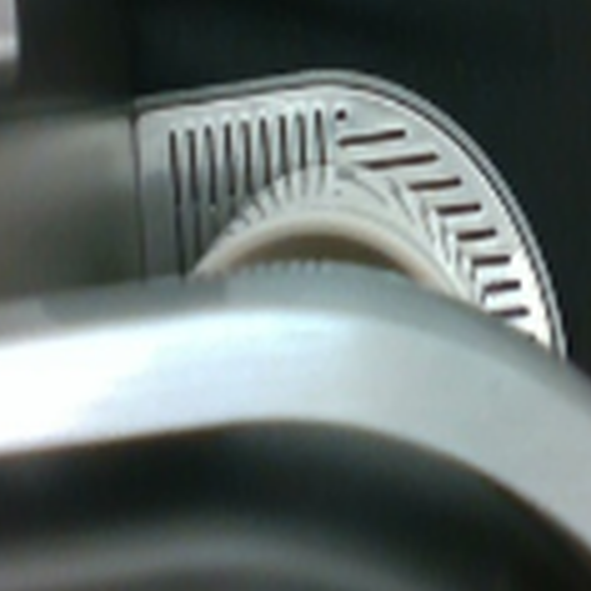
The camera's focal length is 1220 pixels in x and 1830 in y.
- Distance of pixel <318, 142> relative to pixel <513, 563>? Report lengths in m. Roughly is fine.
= 0.27
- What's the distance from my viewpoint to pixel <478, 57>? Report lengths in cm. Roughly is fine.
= 39
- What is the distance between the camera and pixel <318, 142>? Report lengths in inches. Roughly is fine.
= 15
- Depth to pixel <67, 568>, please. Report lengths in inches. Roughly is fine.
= 4
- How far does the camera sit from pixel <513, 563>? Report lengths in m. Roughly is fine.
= 0.11
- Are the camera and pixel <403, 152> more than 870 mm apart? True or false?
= false
